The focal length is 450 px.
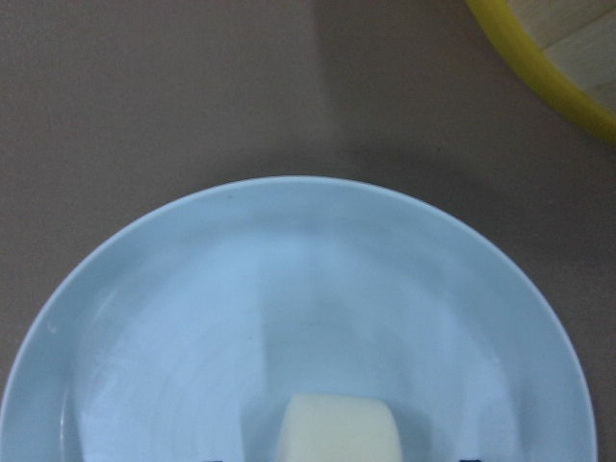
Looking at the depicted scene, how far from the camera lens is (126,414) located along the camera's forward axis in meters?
0.152

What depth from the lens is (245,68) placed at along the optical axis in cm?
14.7

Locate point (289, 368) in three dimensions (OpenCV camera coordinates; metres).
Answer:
(-0.007, 0.046, 0.155)

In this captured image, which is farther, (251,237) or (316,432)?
(251,237)

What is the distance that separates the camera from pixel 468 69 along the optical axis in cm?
14.9

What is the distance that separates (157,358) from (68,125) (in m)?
0.083

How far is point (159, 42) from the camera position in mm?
146

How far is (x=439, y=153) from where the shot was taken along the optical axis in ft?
0.496

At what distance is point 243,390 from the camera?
155 millimetres

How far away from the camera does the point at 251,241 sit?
14.8 cm

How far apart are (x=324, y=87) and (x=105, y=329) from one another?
0.108 m

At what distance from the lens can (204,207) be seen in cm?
13.5

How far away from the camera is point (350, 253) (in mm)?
150

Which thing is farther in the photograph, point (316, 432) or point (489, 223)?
point (489, 223)

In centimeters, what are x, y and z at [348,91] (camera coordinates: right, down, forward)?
(1.3, -4.7, 14.9)

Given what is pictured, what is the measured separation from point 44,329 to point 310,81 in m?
0.112

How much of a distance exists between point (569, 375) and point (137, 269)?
0.461ft

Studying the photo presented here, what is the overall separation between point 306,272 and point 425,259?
0.131ft

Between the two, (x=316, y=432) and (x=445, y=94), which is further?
(x=445, y=94)

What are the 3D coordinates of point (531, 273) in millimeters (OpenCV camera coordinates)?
(78, 14, 156)

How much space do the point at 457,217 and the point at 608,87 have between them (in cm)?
5.6
